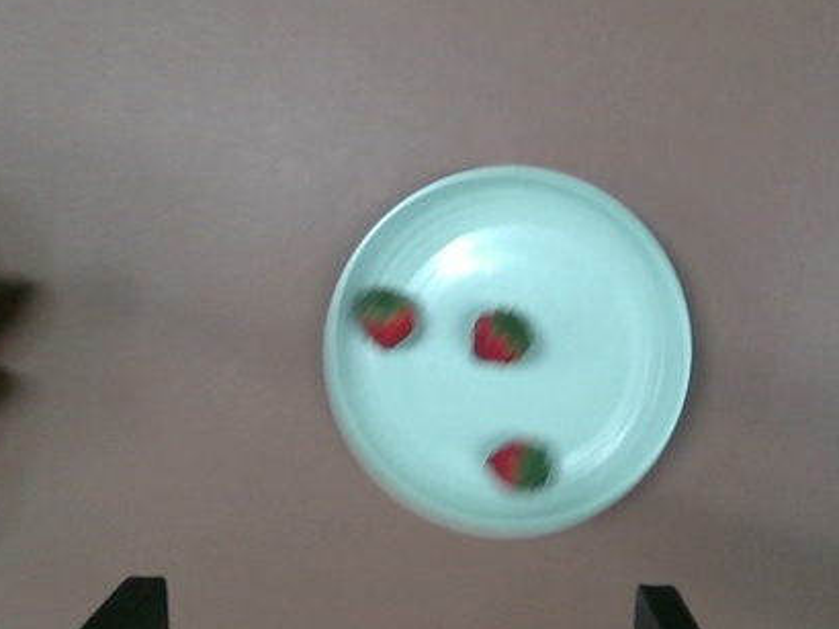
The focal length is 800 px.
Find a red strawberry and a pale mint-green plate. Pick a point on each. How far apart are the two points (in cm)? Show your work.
Red strawberry: at (385, 310), depth ≈ 44.1 cm
Pale mint-green plate: at (524, 238), depth ≈ 44.3 cm
Gap in the image plane ≈ 8.7 cm
Depth gap = 44.3 − 44.1 = 0.2 cm
Distance = √(gap in the image plane² + depth gap²) = √(8.7² + 0.2²) = 8.7 cm
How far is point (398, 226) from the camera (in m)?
0.44
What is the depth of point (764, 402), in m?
0.43
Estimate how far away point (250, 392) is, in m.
0.48
